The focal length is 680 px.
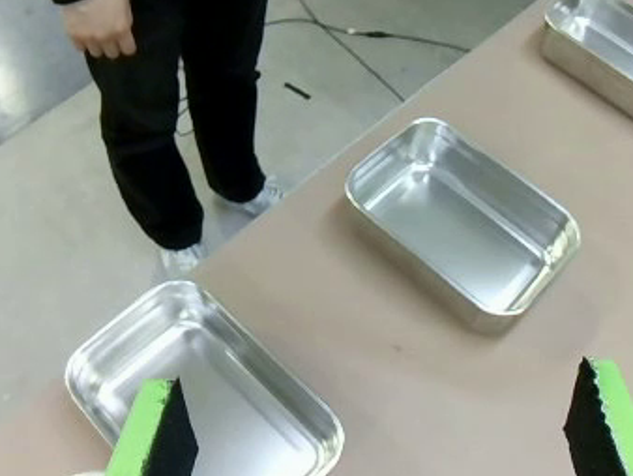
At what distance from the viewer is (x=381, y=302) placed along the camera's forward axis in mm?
563

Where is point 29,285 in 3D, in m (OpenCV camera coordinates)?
(-0.701, 0.121, 1.558)

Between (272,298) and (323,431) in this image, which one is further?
(272,298)

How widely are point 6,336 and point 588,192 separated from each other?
1.343 metres

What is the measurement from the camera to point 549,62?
28.71 inches

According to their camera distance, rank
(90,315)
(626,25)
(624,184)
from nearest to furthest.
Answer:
(624,184) < (626,25) < (90,315)

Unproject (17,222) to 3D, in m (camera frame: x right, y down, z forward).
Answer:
(-0.775, -0.036, 1.651)

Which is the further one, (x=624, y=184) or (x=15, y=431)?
(x=624, y=184)

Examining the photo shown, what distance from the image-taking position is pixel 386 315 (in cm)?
55.6

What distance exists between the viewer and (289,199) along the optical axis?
2.012 feet

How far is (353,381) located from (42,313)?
1.208 meters

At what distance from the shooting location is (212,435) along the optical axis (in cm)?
49.3

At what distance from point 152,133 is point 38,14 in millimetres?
1224

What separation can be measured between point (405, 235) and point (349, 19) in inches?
64.91

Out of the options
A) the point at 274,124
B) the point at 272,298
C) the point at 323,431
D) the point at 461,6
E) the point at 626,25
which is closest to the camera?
the point at 323,431

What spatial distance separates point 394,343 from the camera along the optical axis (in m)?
0.544

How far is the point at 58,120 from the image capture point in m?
1.829

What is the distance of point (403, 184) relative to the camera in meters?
0.613

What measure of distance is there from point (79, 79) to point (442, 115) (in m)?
1.534

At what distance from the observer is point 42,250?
1609mm

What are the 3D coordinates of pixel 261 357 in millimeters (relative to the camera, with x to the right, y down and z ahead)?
(-40, 86, 484)

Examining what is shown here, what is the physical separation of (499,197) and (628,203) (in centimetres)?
15.6

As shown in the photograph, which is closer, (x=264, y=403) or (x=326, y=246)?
(x=264, y=403)
